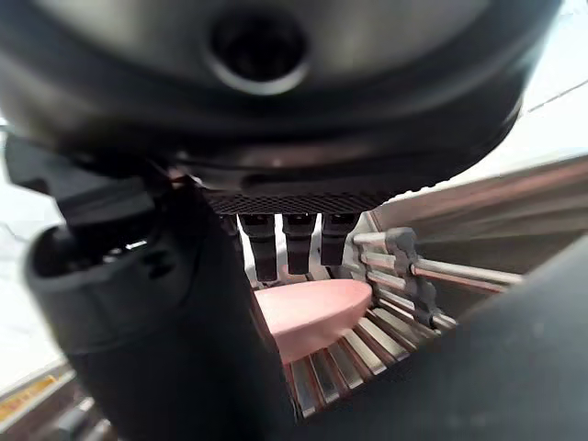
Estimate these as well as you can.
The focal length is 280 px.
Query: Estimate the camera's range to the surface at (x=307, y=178). Measure in inches.
Result: 2.5
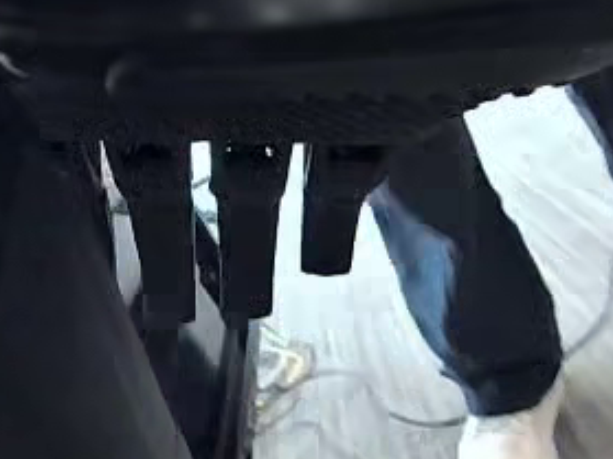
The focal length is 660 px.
Query: Estimate the camera's range to the surface at (x=38, y=231). Measure in inches.
Result: 2.3
